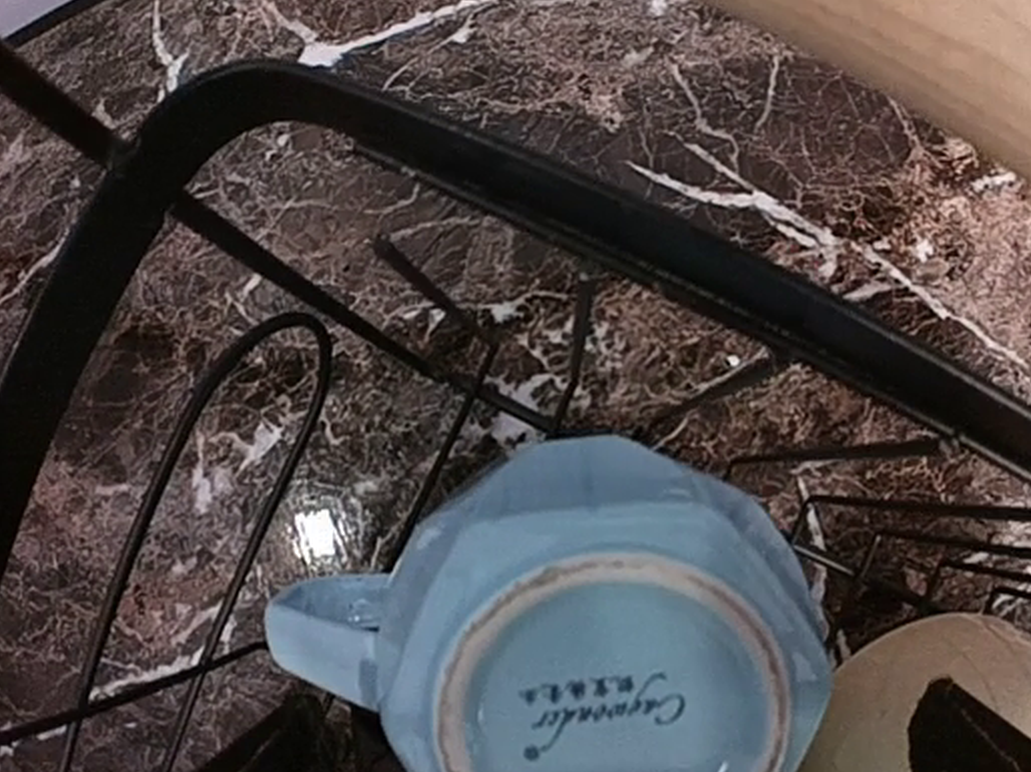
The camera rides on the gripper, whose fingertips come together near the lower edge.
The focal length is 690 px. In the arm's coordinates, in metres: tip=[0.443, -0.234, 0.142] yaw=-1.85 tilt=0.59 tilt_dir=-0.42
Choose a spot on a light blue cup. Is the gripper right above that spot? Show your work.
Light blue cup: at (588, 658)
Going straight down, the gripper lands at: (625, 735)
Gap right in the picture ~ -0.006 m
Gap up in the picture ~ 0.016 m
Picture right, in the arm's axes = (cos(yaw), sin(yaw)) = (cos(-1.85), sin(-1.85)) = (-0.276, -0.961)
Picture up, in the arm's axes = (-sin(yaw), cos(yaw)) = (0.961, -0.276)
Move = gap right * picture right + gap up * picture up = -0.006 * (-0.276, -0.961) + 0.016 * (0.961, -0.276) = (0.017, 0.001) m
Goal = tip + move = (0.443, -0.234) + (0.017, 0.001) = (0.460, -0.233) m
Length of the move = sqrt(0.017**2 + 0.001**2) = 0.017 m
Lined up (within 0.02 m)? 0.017 < 0.02, so yes
